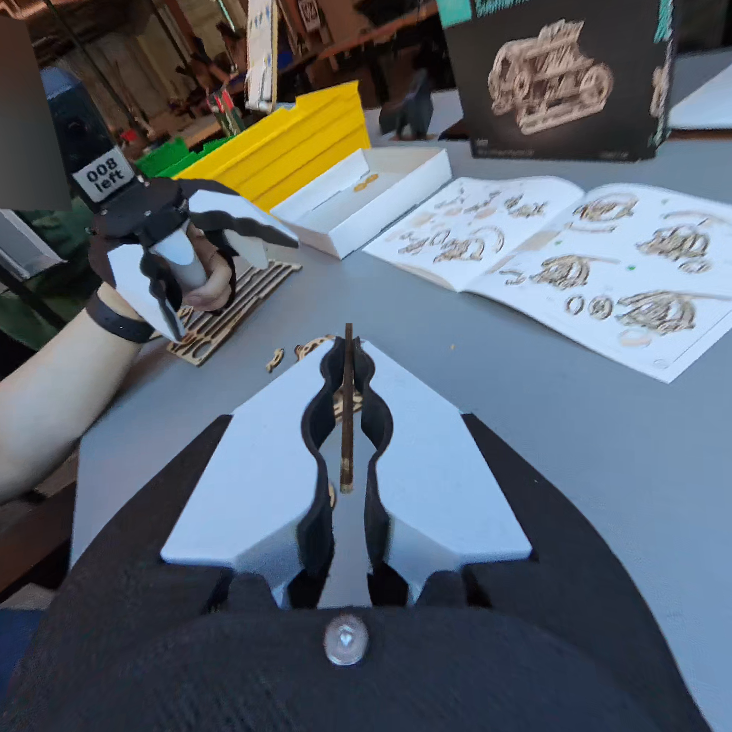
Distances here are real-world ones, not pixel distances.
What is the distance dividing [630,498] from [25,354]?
1.544 m

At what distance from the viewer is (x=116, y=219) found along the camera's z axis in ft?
0.932

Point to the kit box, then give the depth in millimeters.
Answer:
(558, 40), 315 millimeters

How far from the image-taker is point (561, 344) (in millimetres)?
235

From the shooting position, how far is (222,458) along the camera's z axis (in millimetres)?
81

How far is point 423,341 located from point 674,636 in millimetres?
197

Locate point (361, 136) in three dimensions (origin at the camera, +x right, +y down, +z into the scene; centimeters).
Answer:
(-0.9, -34.5, 58.5)

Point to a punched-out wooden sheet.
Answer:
(232, 307)

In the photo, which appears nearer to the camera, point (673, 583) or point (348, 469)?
point (348, 469)

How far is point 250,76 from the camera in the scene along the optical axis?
1157mm

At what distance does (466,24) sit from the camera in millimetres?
364

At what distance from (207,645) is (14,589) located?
21.55 inches

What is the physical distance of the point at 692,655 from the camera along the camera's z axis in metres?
0.129

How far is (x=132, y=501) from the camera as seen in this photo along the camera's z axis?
0.071 metres

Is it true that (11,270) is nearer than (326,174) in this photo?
No

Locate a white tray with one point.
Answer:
(365,208)

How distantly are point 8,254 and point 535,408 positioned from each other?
87.5cm

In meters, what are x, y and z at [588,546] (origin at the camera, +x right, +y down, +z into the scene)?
(0.038, 0.031, 0.066)

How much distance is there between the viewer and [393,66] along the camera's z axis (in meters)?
3.101
